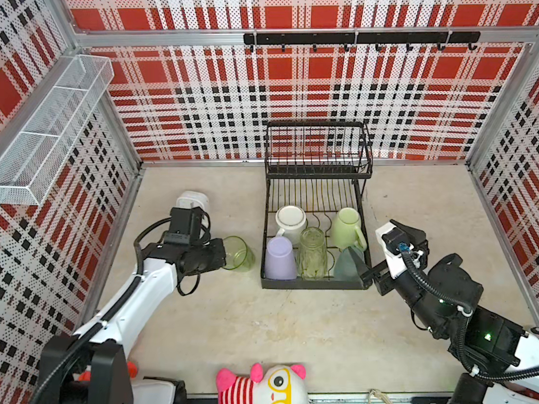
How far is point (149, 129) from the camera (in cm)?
117.7
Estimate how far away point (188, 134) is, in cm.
120.8
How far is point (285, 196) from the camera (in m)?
1.110
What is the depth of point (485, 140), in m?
1.168
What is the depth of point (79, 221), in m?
0.963
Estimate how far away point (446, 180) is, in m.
1.206
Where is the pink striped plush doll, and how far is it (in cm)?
(275, 398), 70.2 cm
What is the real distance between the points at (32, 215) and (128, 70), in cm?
46.9
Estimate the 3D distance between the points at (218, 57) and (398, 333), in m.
0.860
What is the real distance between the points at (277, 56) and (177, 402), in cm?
85.5
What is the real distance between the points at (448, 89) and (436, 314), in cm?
75.9
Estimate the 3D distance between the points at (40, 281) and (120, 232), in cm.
29.9
